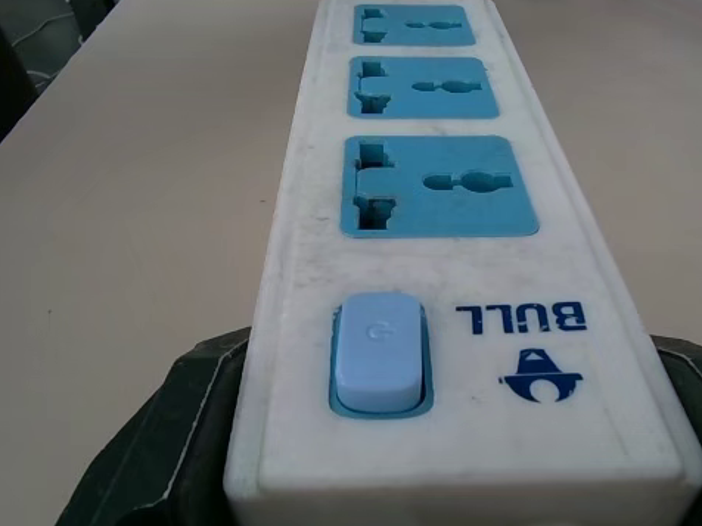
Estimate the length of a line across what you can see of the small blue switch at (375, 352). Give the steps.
True size ≈ 1.1 cm
Edge pixels: (335, 352), (422, 352)
Size in pixels = 422 - 335 = 87 px
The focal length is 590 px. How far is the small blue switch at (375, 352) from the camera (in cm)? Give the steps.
Distance from the camera = focal length × true size / size in pixels = 590 × 1.1 / 87 = 7.5 cm
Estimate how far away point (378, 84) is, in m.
0.137
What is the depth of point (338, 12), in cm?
17.3
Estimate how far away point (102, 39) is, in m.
0.259
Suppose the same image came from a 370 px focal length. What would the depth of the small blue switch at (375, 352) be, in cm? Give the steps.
Distance from the camera = focal length × true size / size in pixels = 370 × 1.1 / 87 = 4.7 cm
